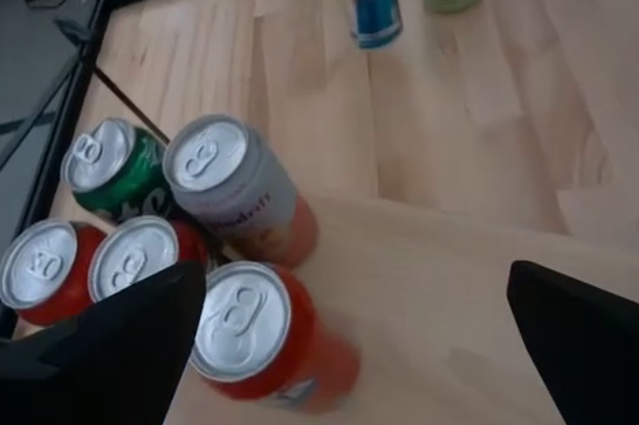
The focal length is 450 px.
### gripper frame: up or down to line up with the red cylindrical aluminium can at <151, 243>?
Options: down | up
down

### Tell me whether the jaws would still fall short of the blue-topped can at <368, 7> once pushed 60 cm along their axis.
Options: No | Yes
No

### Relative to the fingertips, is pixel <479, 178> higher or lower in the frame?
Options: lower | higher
higher

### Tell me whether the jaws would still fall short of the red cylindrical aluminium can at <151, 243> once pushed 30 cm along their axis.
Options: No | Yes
No

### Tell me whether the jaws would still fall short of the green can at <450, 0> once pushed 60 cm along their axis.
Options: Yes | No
No

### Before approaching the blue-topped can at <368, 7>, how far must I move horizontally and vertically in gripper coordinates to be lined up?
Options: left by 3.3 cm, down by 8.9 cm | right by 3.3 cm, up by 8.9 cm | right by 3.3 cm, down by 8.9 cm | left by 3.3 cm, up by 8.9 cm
right by 3.3 cm, up by 8.9 cm

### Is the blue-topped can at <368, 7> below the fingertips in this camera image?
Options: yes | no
no

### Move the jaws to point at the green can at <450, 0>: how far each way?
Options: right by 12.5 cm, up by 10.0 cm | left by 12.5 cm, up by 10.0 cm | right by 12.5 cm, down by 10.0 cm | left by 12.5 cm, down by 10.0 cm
right by 12.5 cm, up by 10.0 cm

